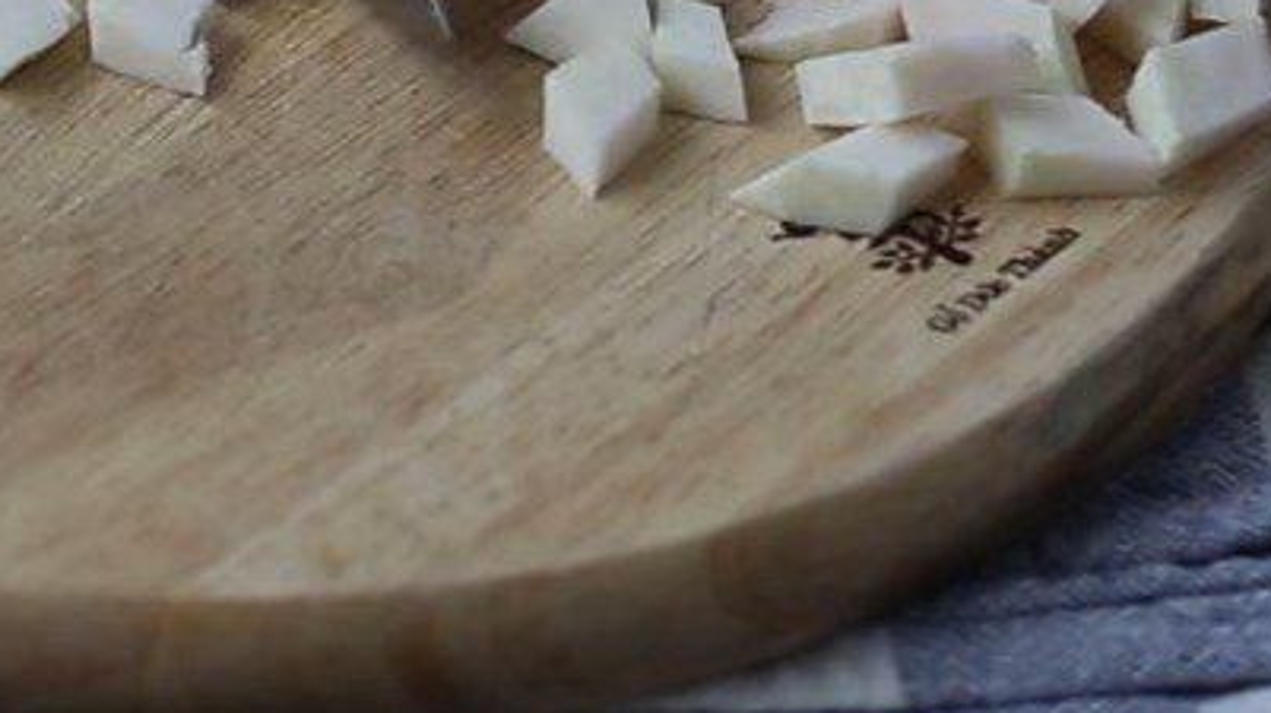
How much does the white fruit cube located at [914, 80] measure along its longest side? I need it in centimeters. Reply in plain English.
My estimate is 3.0 centimetres.

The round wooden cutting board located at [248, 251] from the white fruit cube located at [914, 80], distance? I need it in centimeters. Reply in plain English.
That's roughly 8.7 centimetres.

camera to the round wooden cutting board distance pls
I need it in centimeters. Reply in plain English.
It's 68.4 centimetres away.

